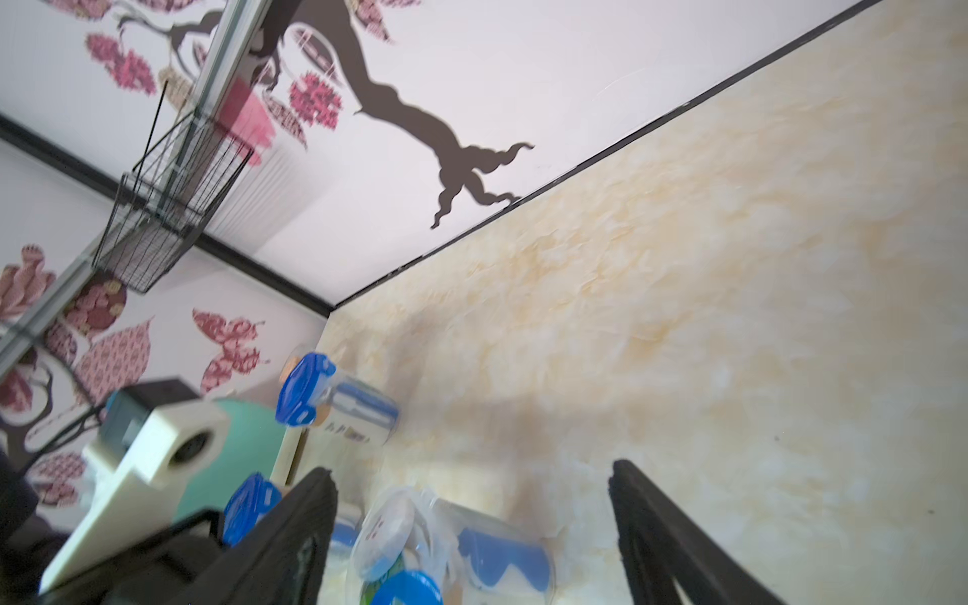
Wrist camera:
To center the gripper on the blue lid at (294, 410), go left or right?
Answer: Left, no doubt.
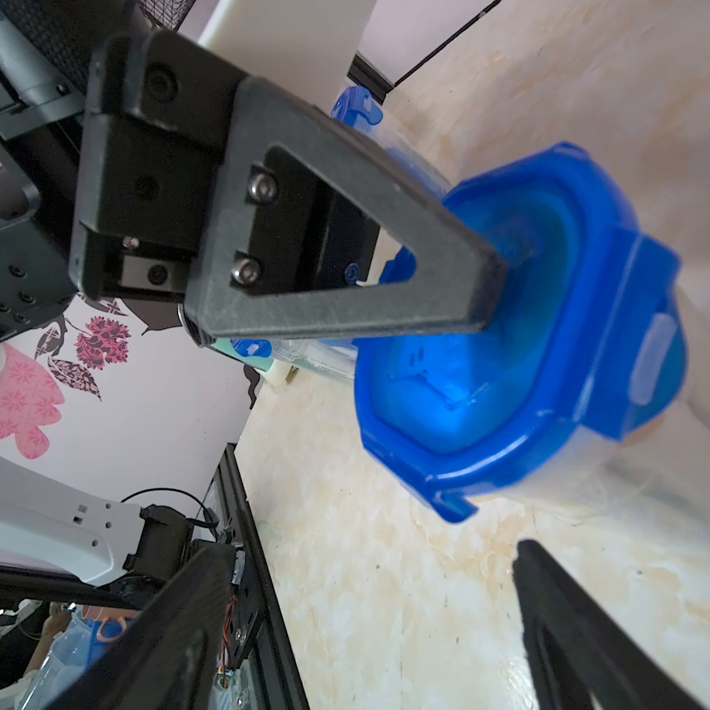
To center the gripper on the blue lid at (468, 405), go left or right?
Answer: Right, no doubt.
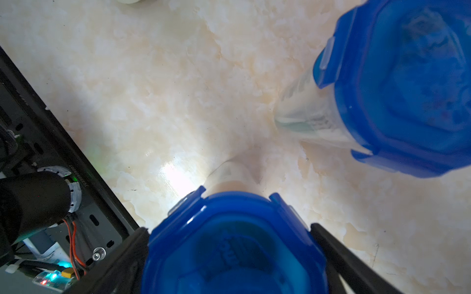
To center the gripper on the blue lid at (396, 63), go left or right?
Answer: Right, no doubt.
